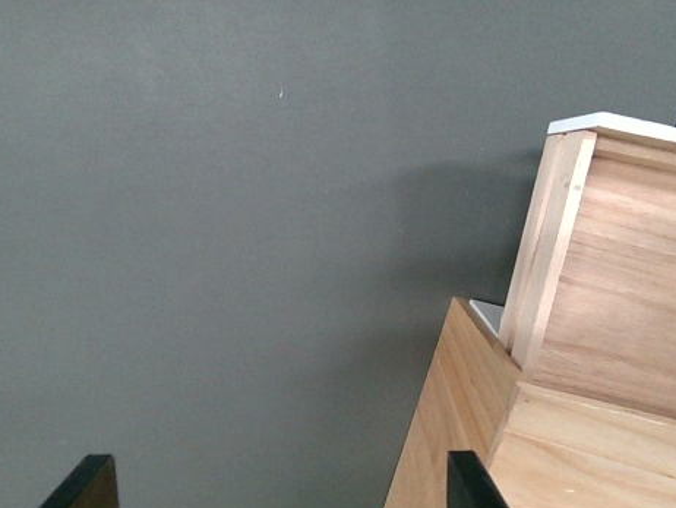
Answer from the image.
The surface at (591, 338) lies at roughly 44.6 centimeters from the camera.
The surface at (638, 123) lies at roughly 35.5 centimeters from the camera.
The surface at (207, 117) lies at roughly 52.6 centimeters from the camera.
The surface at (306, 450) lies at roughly 59.8 centimeters from the camera.
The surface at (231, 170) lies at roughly 53.6 centimeters from the camera.
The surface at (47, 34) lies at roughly 50.9 centimeters from the camera.
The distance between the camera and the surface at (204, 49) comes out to 51.3 centimeters.
